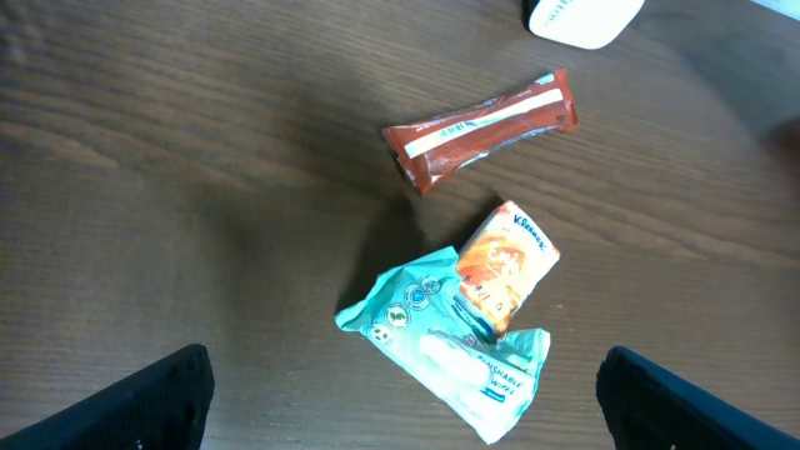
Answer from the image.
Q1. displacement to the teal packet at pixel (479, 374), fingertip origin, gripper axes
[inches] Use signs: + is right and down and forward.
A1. (+1.6, +3.6, +3.4)

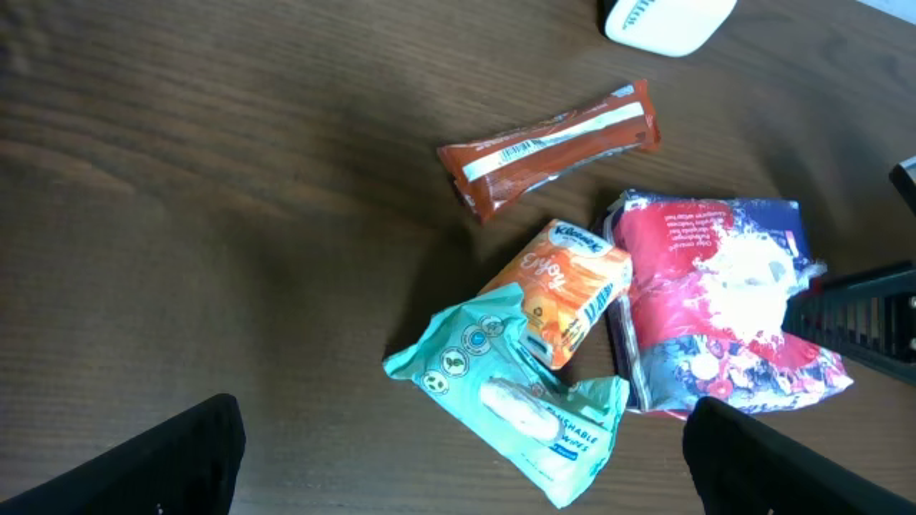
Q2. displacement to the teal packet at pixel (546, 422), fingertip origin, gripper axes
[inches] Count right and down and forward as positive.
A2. (+1.5, +3.5, +3.4)

